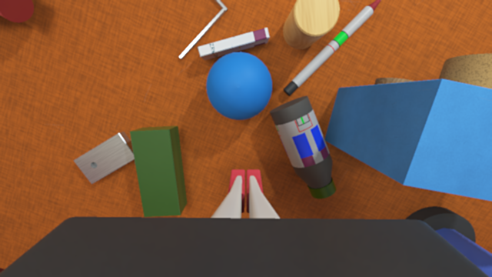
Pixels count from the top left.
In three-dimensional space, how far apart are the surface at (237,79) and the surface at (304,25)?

~0.075 meters.

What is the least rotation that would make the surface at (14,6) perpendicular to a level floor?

~0°.

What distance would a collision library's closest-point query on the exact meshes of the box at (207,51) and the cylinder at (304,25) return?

~0.019 meters.

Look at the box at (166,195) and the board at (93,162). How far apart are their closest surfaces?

~0.008 meters.

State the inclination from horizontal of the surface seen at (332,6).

~0°.

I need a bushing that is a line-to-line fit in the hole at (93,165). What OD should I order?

~0.008 meters.

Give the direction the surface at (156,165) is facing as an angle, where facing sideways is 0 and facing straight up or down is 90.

~90°.

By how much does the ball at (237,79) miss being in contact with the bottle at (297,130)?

~0.010 meters.

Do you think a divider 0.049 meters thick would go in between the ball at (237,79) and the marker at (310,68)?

No.

